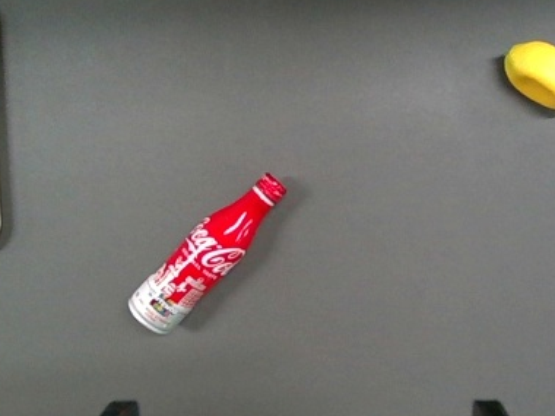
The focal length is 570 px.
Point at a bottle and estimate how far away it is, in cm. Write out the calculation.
Position in the image: (216, 245)
Edges: (140, 323), (278, 181)
Size in the image = √((278 − 140)² + (323 − 181)²) = 198 px
Physical size ≈ 19.1 cm
Distance = focal length × physical size / size in the image = 570 × 19.1 / 198 = 55.0 cm
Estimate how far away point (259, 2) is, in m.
0.58
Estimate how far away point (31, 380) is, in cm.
59.1
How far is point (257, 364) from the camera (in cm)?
59.3
